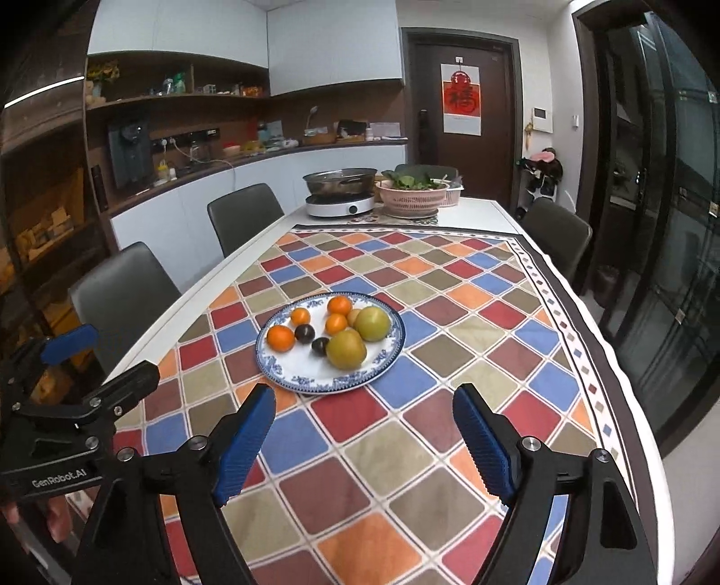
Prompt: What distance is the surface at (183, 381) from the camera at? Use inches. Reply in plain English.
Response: The camera is separated from the surface at (183, 381) by 13.4 in.

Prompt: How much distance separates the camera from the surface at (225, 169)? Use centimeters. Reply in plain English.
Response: From the viewpoint of this photo, the surface at (225, 169) is 121.6 cm away.

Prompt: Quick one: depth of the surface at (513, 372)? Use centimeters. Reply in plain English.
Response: Relative to the camera, the surface at (513, 372) sits at a depth of 32.7 cm.

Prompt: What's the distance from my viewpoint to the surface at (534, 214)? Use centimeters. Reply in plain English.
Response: The camera sees the surface at (534, 214) at a depth of 78.6 cm.

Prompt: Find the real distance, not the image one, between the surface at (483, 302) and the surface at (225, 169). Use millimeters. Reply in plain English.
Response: The distance of the surface at (483, 302) from the surface at (225, 169) is about 1422 mm.

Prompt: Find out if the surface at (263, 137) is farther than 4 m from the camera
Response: No

